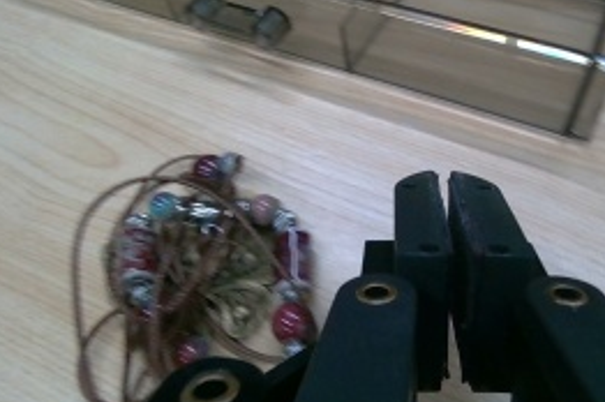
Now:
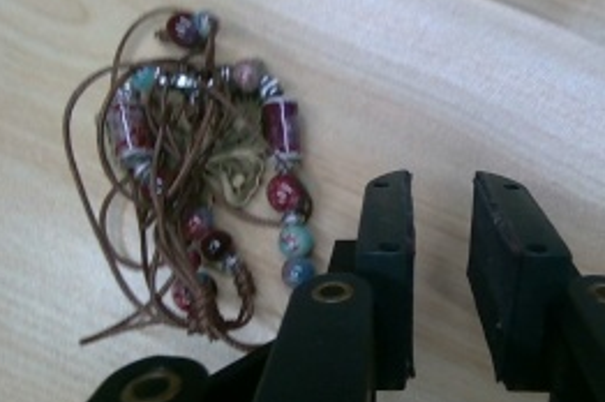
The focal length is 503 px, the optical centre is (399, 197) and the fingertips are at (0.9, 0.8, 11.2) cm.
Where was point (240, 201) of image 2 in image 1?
[239, 333]
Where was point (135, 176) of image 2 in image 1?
[131, 301]
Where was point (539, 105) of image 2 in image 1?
[546, 242]
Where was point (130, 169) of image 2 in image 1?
[128, 294]
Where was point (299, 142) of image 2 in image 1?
[308, 272]
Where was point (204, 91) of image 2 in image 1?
[219, 218]
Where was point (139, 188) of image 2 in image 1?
[134, 312]
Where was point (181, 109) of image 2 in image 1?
[192, 241]
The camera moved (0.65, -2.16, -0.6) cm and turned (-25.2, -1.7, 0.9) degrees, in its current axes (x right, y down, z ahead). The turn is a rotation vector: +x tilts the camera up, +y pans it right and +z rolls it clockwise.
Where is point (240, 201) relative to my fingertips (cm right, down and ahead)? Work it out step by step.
Same point in image 1: (239, 333)
Lens distortion: small
With the camera's turn undone = (239, 333) rotated by (25.2, 1.7, -0.9) degrees = (259, 110)
Shift in y = 110 - 201 = -91 px
Pixels from centre = 110 - 197 = -87 px
Depth = (focal length × move down - pixels from centre × move ahead) / shift = (503 × (-2.16) - (-87) × (-0.6)) / (-91) = (-1086.48 - 52.2) / (-91) = -1138.68 / (-91) = 12.5 cm
Right of the camera = (x - centre x) × depth / focal length = (240 - 399) × 12.5 / 503 = -4.0 cm
Down from the camera = (y - centre y) × depth / focal length = (201 - 197) × 12.5 / 503 = 0.1 cm
From the fingertips = (right, down, depth) - fingertips = (-4.0, 0.1, 12.5) - (0.9, 0.8, 11.2) = (-4.9, -0.7, 1.3) cm
Is that point where the fingertips would close? maybe
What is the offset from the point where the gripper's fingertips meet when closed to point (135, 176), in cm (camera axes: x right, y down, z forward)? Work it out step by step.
Same point in image 1: (131, 301)
Lens distortion: small
With the camera's turn undone = (131, 301) rotated by (25.2, 1.7, -0.9) degrees = (149, 80)
Shift in y = 80 - 176 = -96 px
Pixels from centre = 80 - 197 = -117 px
Depth = (focal length × move down - pixels from centre × move ahead) / shift = (503 × (-2.16) - (-117) × (-0.6)) / (-96) = (-1086.48 - 70.2) / (-96) = -1156.68 / (-96) = 12.0 cm
Right of the camera = (x - centre x) × depth / focal length = (135 - 399) × 12.0 / 503 = -6.3 cm
Down from the camera = (y - centre y) × depth / focal length = (176 - 197) × 12.0 / 503 = -0.5 cm
From the fingertips = (right, down, depth) - fingertips = (-6.3, -0.5, 12.0) - (0.9, 0.8, 11.2) = (-7.2, -1.3, 0.8) cm
Is that point where the fingertips would close? no
